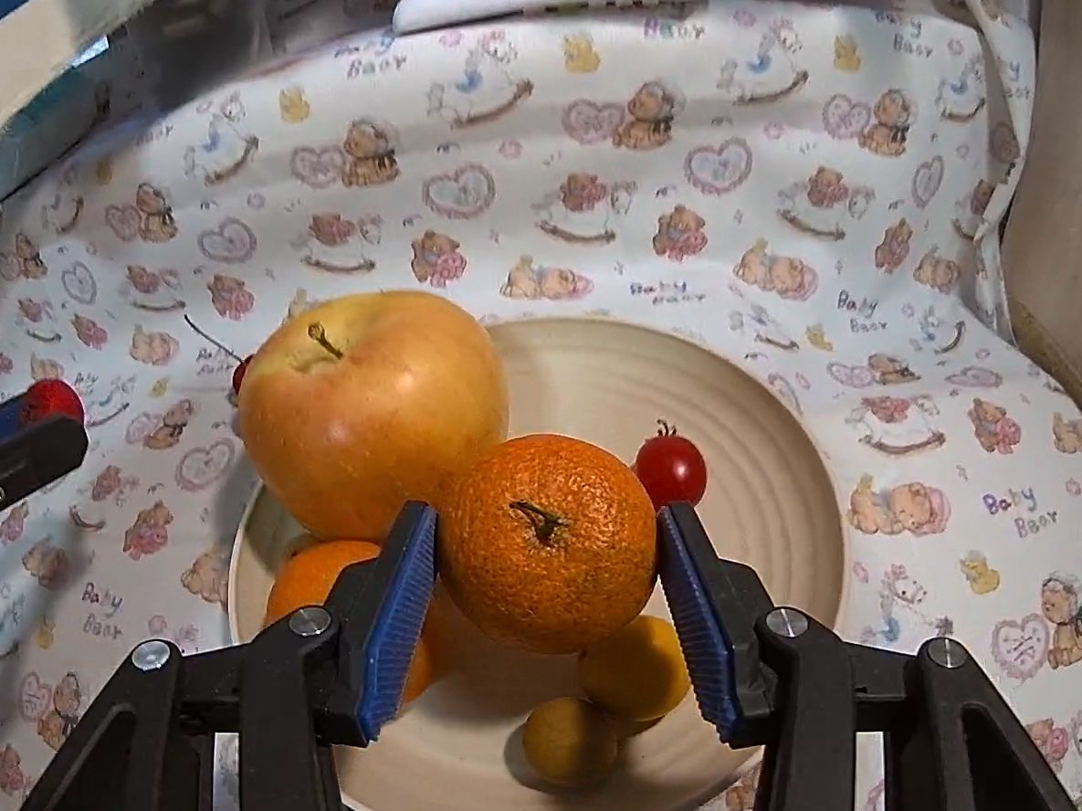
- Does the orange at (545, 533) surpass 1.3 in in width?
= yes
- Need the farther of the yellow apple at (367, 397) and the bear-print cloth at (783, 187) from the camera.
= bear-print cloth
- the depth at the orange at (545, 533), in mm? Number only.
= 105
